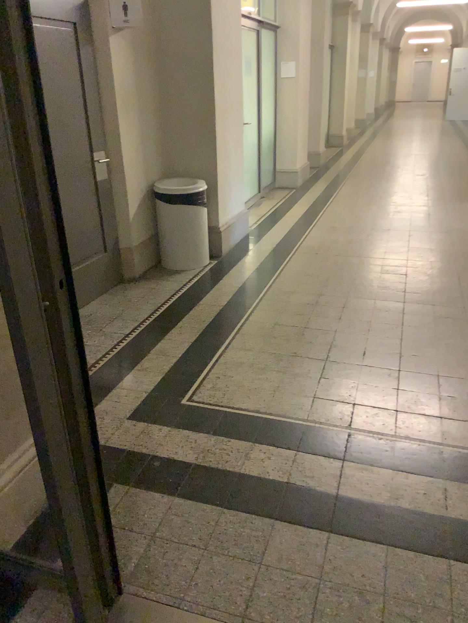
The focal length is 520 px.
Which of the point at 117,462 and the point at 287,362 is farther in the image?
the point at 287,362

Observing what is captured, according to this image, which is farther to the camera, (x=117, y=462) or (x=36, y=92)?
(x=117, y=462)

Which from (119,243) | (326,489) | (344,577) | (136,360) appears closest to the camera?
(344,577)

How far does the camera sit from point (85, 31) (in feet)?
11.4

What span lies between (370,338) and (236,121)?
2664mm

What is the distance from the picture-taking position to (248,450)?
2.28m

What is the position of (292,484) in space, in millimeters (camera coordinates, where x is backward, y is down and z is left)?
(-2072, 722, -239)

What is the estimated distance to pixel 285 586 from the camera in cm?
165

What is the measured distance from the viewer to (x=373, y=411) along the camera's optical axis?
99.3 inches

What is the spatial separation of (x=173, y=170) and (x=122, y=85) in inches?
39.4

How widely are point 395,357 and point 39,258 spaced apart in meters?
2.37

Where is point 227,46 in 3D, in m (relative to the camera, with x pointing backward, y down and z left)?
(-4.34, -2.17, 0.05)

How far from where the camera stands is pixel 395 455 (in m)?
2.22

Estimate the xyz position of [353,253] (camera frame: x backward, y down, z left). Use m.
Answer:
(-4.81, -0.48, -1.12)

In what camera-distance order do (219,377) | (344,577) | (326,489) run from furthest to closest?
(219,377), (326,489), (344,577)

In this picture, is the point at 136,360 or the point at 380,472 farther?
the point at 136,360

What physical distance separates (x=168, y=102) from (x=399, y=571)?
159 inches

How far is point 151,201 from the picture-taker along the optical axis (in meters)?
4.43

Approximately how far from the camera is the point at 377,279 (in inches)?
164

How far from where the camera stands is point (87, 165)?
377 centimetres

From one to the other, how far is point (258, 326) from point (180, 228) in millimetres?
1386

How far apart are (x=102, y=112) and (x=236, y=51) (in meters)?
1.48

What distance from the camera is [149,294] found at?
4.02m
